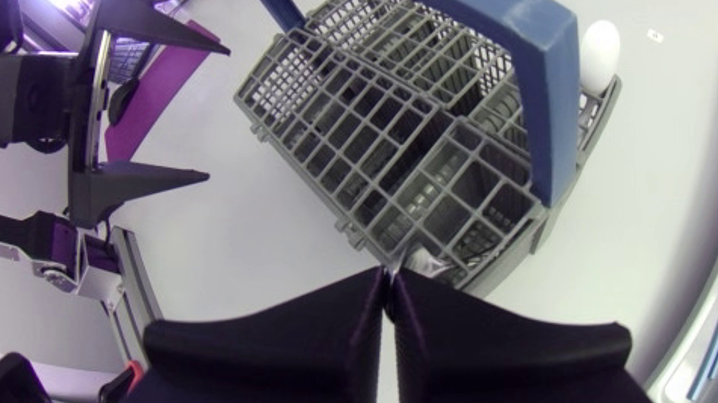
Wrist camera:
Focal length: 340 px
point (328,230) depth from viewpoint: 31.0 cm
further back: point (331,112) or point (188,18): point (188,18)
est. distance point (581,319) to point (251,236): 31.2 cm
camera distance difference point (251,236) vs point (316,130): 16.1 cm
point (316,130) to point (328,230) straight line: 13.9 cm
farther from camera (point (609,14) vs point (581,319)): point (609,14)
